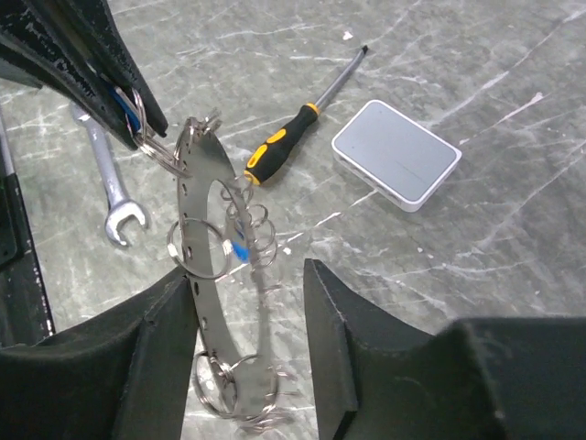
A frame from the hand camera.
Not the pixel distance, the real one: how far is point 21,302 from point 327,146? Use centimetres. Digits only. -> 37.5
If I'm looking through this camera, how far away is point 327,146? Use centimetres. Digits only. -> 41.7
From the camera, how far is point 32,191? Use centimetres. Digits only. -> 46.6
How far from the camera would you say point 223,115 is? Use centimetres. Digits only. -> 45.2
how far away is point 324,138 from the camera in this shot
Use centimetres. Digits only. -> 42.0
